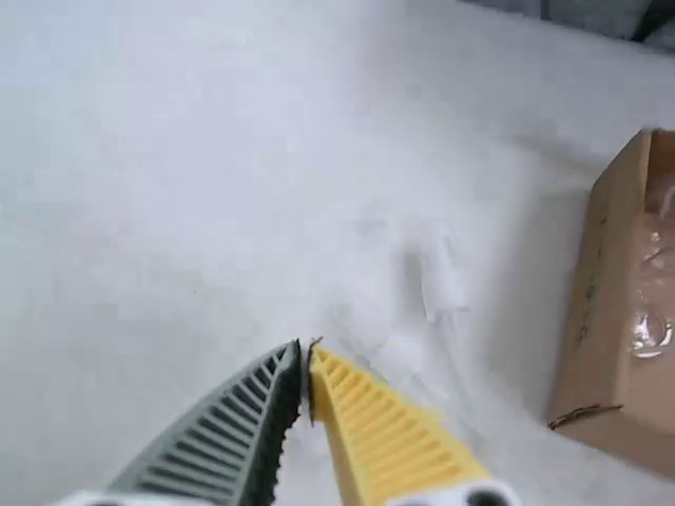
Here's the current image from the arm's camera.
depth from camera for the spot at pixel 177,343
Tell me briefly. The camera is 22.4 cm from the spot at pixel 177,343.
depth from camera for the spot at pixel 459,161
Tell me briefly. The camera is 27.8 cm from the spot at pixel 459,161.
depth from camera for the spot at pixel 387,263
Tell me briefly. The camera is 24.6 cm from the spot at pixel 387,263.
depth from camera for the spot at pixel 398,452
Tell me briefly. The camera is 9.0 cm from the spot at pixel 398,452.
depth from camera for the spot at pixel 103,41
Tell me briefly. The camera is 32.7 cm from the spot at pixel 103,41.
depth from camera for the spot at pixel 243,333
Tell me briefly. The camera is 22.7 cm from the spot at pixel 243,333.
